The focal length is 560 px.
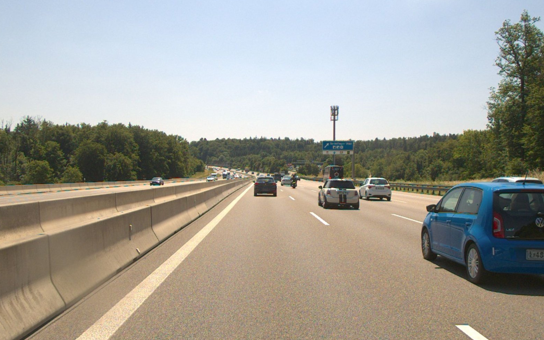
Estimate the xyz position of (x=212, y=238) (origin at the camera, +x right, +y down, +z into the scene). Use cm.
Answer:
(-144, 160, 1362)

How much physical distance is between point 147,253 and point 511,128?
257ft

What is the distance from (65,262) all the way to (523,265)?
5506 mm

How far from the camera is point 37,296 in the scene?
5.71 metres

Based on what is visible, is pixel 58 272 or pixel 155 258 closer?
pixel 58 272

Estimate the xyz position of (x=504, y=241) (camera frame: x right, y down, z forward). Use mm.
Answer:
(3025, 894, 7283)

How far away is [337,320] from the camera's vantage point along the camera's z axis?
6.01m

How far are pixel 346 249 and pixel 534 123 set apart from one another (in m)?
65.8

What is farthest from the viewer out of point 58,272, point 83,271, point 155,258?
point 155,258

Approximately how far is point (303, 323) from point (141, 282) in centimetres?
304

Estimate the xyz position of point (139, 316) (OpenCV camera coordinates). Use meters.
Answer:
(-1.45, 1.52, 6.13)

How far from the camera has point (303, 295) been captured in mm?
7259

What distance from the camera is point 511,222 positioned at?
23.8 ft

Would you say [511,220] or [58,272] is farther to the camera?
[511,220]

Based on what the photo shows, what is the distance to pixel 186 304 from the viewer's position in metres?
6.68

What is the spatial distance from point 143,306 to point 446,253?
5.43 meters

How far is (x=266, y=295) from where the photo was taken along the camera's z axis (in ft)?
23.8

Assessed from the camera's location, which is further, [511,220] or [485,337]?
[511,220]

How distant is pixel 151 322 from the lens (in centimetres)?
581

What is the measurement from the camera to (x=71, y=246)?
6946 millimetres

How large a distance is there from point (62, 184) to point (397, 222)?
187ft

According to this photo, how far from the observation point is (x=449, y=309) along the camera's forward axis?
6505mm

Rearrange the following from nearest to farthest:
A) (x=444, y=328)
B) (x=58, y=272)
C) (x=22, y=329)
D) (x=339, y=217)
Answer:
1. (x=22, y=329)
2. (x=444, y=328)
3. (x=58, y=272)
4. (x=339, y=217)
